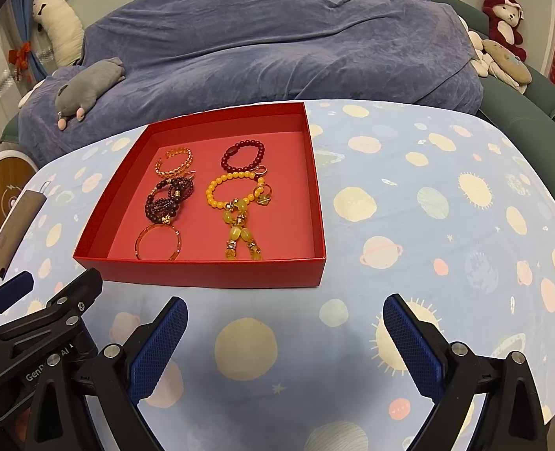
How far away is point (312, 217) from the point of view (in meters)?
0.240

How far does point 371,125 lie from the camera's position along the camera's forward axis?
0.349m

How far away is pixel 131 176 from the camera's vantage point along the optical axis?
11.39 inches

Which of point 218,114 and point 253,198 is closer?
point 253,198

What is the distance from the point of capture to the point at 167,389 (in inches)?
6.13

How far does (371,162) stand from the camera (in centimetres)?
29.4

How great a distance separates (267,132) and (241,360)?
0.982ft

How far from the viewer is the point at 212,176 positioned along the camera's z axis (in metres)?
0.300

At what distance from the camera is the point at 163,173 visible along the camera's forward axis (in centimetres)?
30.2

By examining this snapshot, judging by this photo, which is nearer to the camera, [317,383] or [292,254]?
[317,383]

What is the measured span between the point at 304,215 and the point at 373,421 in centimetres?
20.4

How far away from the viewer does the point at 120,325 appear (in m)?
0.191

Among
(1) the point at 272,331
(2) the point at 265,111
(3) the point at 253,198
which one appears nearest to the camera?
(1) the point at 272,331

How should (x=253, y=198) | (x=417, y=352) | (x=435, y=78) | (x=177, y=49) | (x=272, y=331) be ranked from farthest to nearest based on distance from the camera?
(x=177, y=49) → (x=435, y=78) → (x=253, y=198) → (x=272, y=331) → (x=417, y=352)

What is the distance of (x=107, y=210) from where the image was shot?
0.240 m

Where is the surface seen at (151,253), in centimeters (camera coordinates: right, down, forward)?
(-13.6, 3.0, 23.7)

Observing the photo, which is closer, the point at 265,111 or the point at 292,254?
the point at 292,254

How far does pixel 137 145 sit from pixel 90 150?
10.37 inches

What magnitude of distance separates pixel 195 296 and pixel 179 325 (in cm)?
12.1

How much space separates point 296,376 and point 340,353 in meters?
0.040

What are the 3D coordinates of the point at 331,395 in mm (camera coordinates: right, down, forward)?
(40, 130, 150)

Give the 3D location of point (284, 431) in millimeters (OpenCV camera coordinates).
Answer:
(4, 155, 135)

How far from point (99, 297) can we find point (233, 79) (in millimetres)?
783
